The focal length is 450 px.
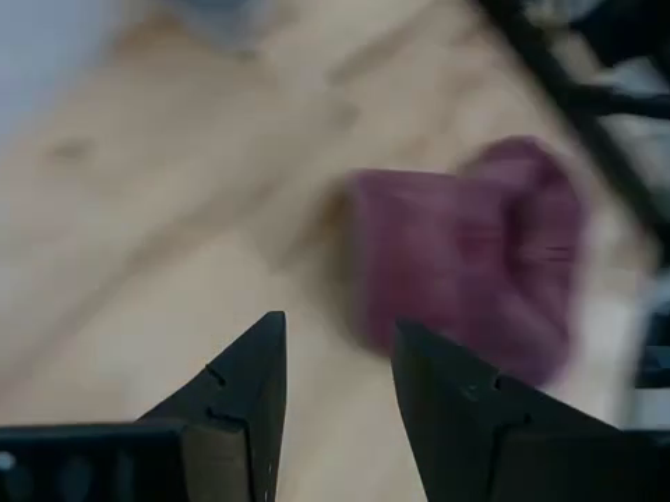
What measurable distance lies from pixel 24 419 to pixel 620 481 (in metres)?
0.24

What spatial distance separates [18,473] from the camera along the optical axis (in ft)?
0.11

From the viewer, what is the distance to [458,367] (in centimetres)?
7.9

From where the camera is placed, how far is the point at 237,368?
7.4 centimetres

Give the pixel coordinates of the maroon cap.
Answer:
[466, 272]

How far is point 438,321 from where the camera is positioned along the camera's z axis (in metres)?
0.32

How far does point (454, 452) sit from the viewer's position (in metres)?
0.07

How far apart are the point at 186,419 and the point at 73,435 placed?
0.03 meters

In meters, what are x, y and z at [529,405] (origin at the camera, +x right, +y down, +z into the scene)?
(0.028, 0.022, 0.067)

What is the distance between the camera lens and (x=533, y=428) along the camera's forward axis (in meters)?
0.06

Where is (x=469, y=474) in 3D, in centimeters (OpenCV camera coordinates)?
(2.0, 3.4, 7.0)

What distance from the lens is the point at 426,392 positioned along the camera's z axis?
0.277ft

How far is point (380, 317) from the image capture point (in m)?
0.32
